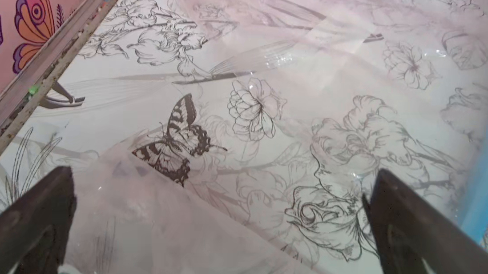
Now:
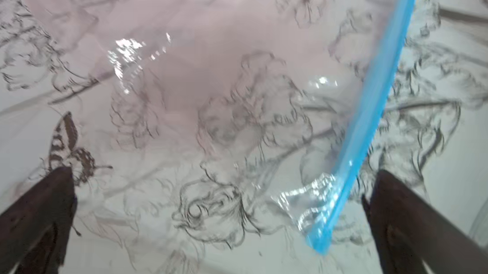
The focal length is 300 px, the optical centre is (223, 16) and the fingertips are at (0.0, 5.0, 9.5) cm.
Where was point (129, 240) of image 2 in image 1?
[240, 219]
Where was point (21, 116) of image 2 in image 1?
[146, 84]
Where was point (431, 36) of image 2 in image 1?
out of view
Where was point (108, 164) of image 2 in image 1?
[223, 146]
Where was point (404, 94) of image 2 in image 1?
out of view
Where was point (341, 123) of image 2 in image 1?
[459, 178]
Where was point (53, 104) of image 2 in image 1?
[176, 84]
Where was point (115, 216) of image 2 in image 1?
[227, 193]
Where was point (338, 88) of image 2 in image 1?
[452, 148]
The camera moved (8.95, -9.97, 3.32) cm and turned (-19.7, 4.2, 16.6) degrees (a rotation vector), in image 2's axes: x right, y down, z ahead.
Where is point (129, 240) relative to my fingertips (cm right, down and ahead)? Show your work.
In image 1: (240, 219)
Lens distortion: small
Without the rotation = (240, 219) rotated by (19.7, -4.2, -16.6) degrees = (253, 85)
Parallax in y = 85 - 240 = -155 px
Pixels from centre = 85 - 16 = 69 px
Depth = (focal length * move down - pixels from centre * move ahead) / parallax = (300 * (-9.97) - 69 * 3.32) / (-155) = (-2991 - 229.08) / (-155) = -3220.08 / (-155) = 20.8 cm
Right of the camera ≈ -6.5 cm
Down from the camera ≈ 14.6 cm
Offset = (right, down, depth) - fingertips = (-6.5, 14.6, 20.8) - (0.0, 5.0, 9.5) = (-6.5, 9.6, 11.3) cm
Between the fingers? no
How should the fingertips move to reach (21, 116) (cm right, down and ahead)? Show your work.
In image 1: (146, 84)
Lens distortion: small
Without the rotation = (146, 84) rotated by (19.7, -4.2, -16.6) degrees = (133, 3)
Parallax in y = 3 - 116 = -113 px
Pixels from centre = 3 - 16 = -13 px
Depth = (focal length * move down - pixels from centre * move ahead) / parallax = (300 * (-9.97) - (-13) * 3.32) / (-113) = (-2991 - (-43.16)) / (-113) = -2947.84 / (-113) = 26.1 cm
Right of the camera ≈ -17.6 cm
Down from the camera ≈ 8.1 cm
Offset = (right, down, depth) - fingertips = (-17.6, 8.1, 26.1) - (0.0, 5.0, 9.5) = (-17.6, 3.1, 16.6) cm
Between the fingers? no
